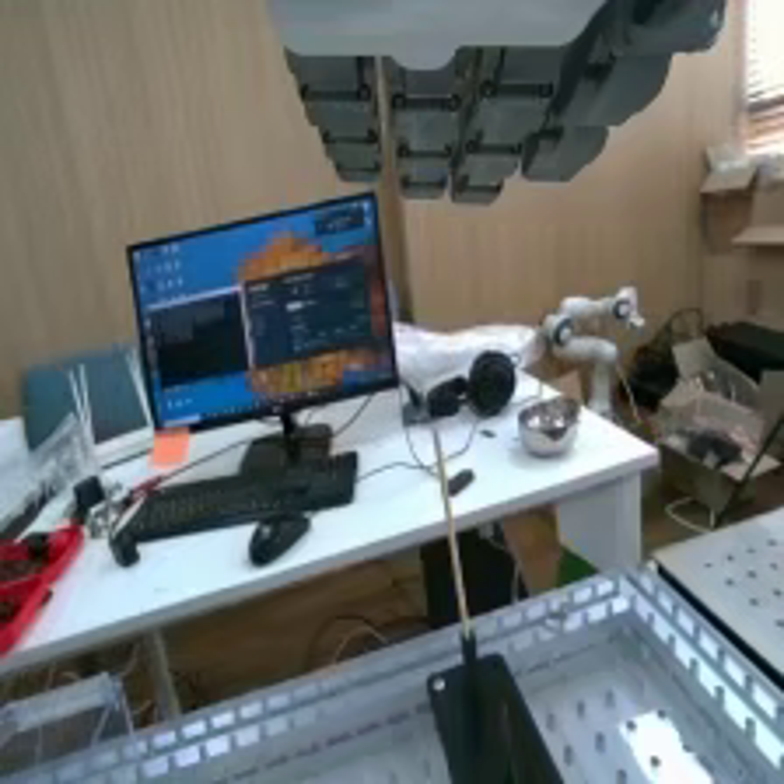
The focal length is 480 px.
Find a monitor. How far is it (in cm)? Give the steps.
Pixel: (281, 313)
Opposite edges: (141, 347), (387, 292)
Apparent size = sqrt((387 - 141)^2 + (347 - 292)^2) = 252 px
True size ≈ 54.9 cm
Distance from the camera = focal length * true size / apparent size = 480 * 54.9 / 252 = 104.6 cm
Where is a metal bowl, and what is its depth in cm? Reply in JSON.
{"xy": [547, 428], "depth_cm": 86.4}
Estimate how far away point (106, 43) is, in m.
2.400
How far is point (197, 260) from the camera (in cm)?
104.1
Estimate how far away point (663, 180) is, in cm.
289.9
